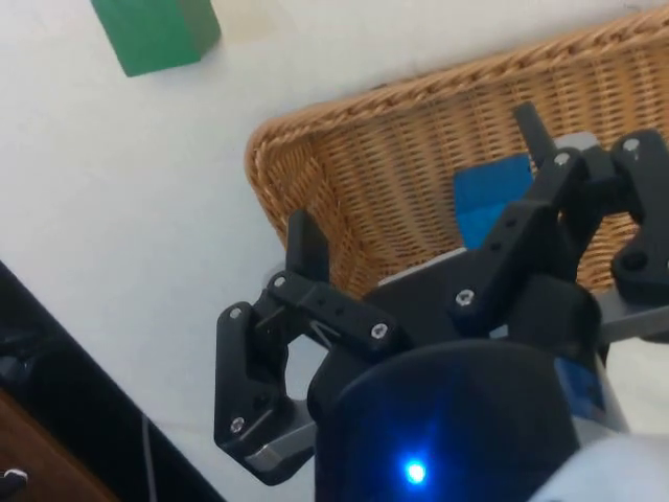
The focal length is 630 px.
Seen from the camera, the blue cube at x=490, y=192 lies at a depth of 15.7 in.
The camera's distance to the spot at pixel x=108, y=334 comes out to 24.3 in.
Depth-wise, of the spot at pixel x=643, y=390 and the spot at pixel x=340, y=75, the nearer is the spot at pixel x=340, y=75.
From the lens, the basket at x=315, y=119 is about 14.5 in away.
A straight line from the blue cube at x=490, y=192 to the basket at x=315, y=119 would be 4.7 in long.
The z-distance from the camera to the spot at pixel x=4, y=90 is 18.3 in.
